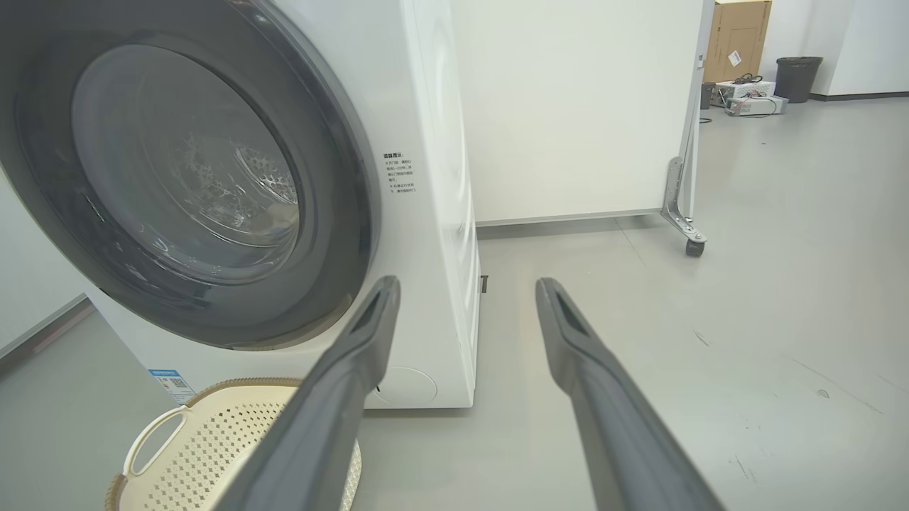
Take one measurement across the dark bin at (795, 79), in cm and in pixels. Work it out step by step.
Actual size ≈ 23.8 cm
Opposite edges: (776, 78), (813, 80)
Apparent size = √((813 - 776)² + (80 - 78)²) = 37 px
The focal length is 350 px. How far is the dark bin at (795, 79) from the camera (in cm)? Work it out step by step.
Depth = focal length · actual size / apparent size = 350 · 23.8 / 37 = 225.1 cm
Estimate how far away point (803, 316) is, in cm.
67.2
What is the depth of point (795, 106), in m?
2.295
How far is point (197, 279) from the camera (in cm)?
43.3
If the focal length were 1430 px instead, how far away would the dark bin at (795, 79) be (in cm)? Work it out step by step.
Depth = focal length · actual size / apparent size = 1430 · 23.8 / 37 = 919.8 cm
